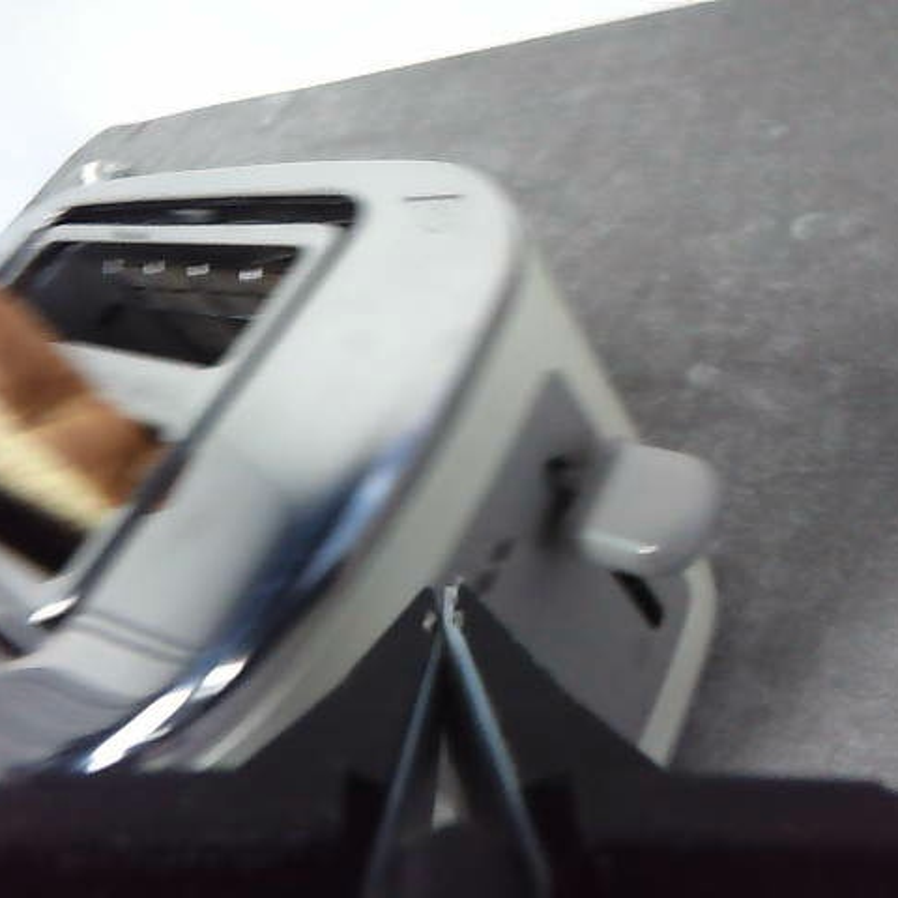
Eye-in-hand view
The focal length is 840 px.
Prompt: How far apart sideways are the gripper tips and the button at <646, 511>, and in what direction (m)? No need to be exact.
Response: 0.04 metres right.

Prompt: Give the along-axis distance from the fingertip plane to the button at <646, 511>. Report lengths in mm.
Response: 48 millimetres.

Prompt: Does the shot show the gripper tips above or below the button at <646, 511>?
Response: Below.

